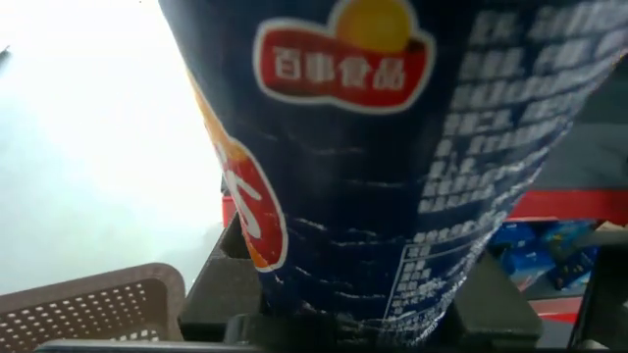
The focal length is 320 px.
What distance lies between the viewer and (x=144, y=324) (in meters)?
0.359

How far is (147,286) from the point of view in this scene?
327 mm
